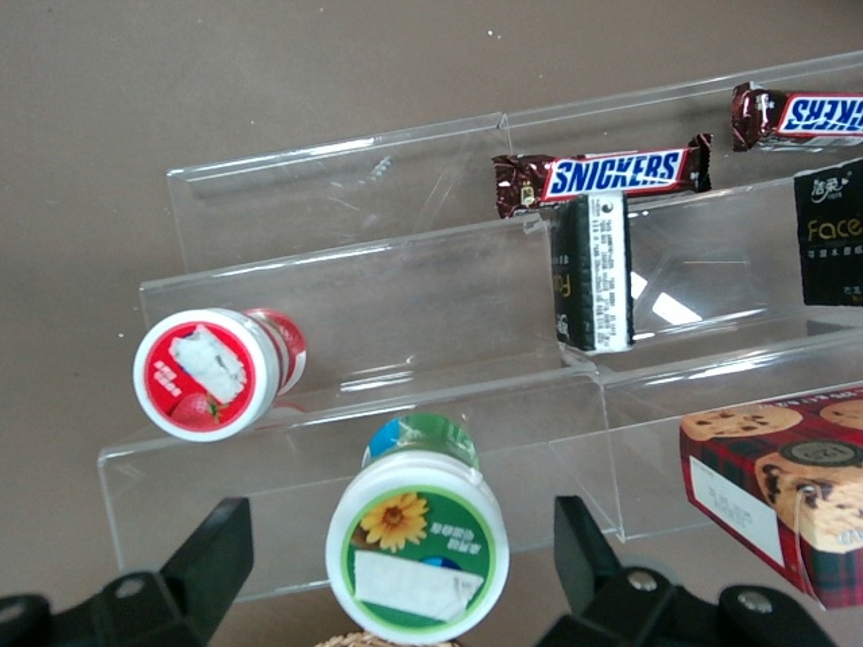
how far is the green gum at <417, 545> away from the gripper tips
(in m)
0.012 meters

